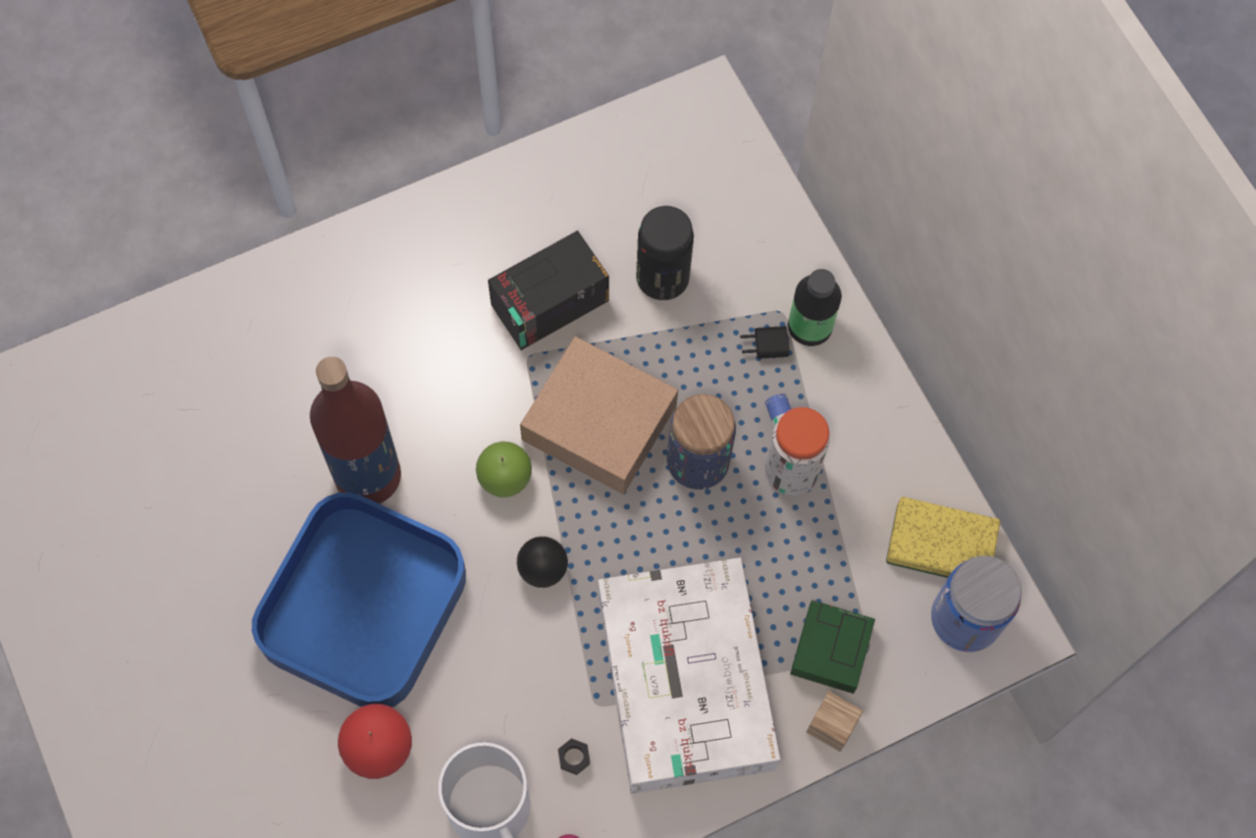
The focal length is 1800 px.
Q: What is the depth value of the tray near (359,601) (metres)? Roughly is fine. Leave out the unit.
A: 2.0
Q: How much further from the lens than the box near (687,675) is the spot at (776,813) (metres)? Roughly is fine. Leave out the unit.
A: 0.8
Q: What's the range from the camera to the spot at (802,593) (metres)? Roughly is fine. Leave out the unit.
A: 2.0
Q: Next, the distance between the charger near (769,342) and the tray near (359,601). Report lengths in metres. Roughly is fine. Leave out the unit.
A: 0.6
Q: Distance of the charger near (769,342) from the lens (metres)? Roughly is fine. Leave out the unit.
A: 2.1
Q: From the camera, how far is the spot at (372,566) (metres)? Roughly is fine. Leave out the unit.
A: 2.0
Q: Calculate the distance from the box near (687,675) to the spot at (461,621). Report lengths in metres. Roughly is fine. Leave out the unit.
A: 0.3
